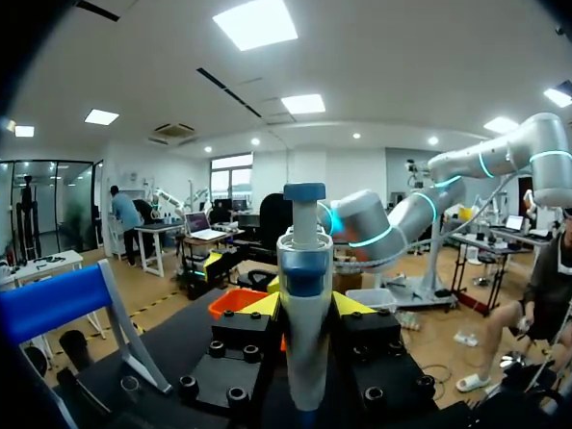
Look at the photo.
Operator: Could you check which is nearer to the camera, the spot at (143, 117) or the spot at (226, 62)?
Robot: the spot at (226, 62)
Operator: What's the depth to the spot at (372, 179) (m)?
Robot: 4.91 m
Operator: Report the depth value at the spot at (448, 347). Report lengths in m.
Robot: 0.96 m
Operator: Next, the distance between the spot at (372, 179) and the spot at (155, 148). Report lengths in m.
Robot: 5.65 m
Operator: Which object, the spot at (155, 148) or the spot at (397, 82), has more distance to the camera?
Robot: the spot at (155, 148)
Operator: Find the depth of the spot at (160, 142). Report lengths in m.
Robot: 3.86 m
